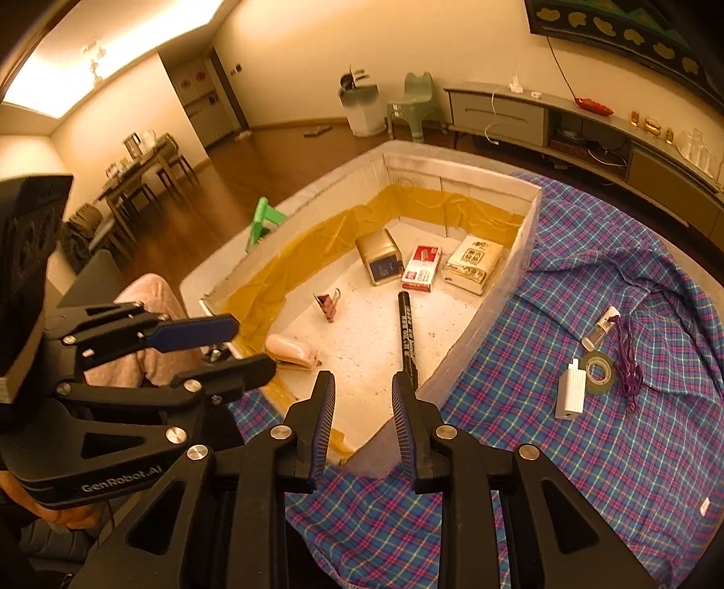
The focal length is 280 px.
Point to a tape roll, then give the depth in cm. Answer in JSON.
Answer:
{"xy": [598, 371], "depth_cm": 21.3}

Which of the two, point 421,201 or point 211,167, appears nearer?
point 421,201

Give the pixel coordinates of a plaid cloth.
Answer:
(588, 475)

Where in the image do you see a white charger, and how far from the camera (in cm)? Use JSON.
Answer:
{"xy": [570, 392], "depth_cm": 19.2}

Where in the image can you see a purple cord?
[626,358]

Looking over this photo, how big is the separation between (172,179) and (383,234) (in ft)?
11.071

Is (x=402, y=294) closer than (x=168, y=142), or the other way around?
(x=402, y=294)

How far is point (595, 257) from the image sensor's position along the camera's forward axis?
0.260m

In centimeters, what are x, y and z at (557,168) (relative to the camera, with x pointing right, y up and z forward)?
(117.2, 83.4, 121.4)

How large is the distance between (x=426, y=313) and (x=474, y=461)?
26.1 cm

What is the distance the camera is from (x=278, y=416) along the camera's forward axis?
28.5 centimetres

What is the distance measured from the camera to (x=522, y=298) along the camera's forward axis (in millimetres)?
297

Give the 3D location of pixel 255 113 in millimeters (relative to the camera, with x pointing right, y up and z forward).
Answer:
(-1790, 3283, 3616)

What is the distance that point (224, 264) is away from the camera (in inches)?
20.13

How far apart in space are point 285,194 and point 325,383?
192.6 centimetres

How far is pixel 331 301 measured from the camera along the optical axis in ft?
1.117

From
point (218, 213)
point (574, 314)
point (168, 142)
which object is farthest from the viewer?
point (168, 142)

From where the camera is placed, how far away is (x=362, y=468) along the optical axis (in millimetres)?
151

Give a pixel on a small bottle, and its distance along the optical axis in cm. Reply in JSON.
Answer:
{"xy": [599, 327], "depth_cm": 23.4}

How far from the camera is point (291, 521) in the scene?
0.198 metres

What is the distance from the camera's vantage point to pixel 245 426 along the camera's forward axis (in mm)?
284

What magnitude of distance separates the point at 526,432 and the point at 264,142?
3928mm
